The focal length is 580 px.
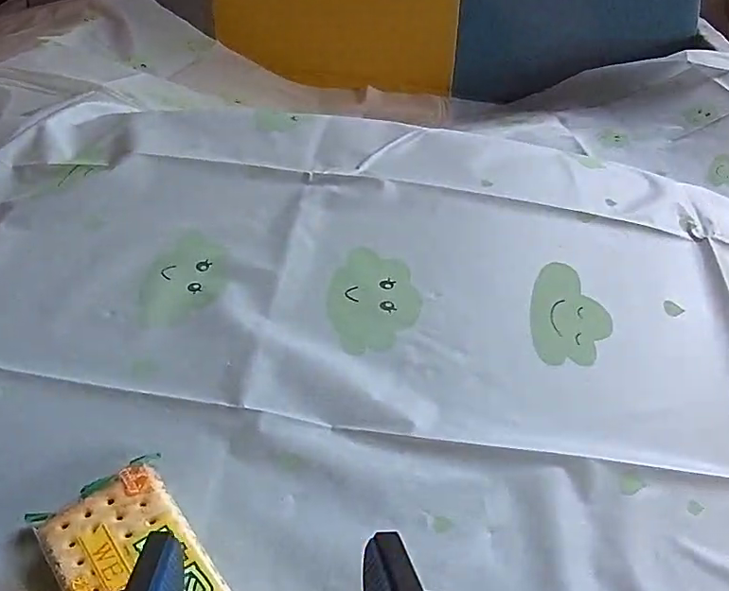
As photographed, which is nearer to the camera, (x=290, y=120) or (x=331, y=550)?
(x=331, y=550)

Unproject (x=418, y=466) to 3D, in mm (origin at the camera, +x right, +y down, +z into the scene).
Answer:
(22, 66, 220)

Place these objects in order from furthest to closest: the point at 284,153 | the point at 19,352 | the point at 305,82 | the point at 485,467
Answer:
the point at 305,82 > the point at 284,153 > the point at 19,352 > the point at 485,467

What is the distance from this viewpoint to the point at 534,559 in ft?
0.640

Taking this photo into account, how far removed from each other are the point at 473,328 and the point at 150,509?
0.545 feet

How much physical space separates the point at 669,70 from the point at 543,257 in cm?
59.8

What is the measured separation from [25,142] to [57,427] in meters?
0.257

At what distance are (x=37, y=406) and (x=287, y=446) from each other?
0.376 feet

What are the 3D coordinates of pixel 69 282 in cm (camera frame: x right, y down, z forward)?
(-15.3, -1.1, 27.9)

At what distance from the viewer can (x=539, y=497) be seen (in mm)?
214

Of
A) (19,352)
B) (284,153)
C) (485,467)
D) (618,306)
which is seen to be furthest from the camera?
(284,153)

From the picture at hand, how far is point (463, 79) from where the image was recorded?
84.9 centimetres

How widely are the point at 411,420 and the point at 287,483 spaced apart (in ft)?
0.190

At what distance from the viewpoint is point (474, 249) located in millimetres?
312

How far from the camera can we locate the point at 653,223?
0.342 meters

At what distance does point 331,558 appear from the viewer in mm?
191

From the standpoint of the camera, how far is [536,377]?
0.838 ft

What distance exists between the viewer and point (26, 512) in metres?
0.188

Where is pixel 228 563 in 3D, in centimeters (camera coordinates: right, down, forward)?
(-4.7, 9.5, 18.7)

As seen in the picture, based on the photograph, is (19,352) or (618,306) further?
(618,306)

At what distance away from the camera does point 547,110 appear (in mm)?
779

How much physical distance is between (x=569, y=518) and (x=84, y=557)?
0.182 m

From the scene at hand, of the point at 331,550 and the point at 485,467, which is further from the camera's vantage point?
the point at 485,467
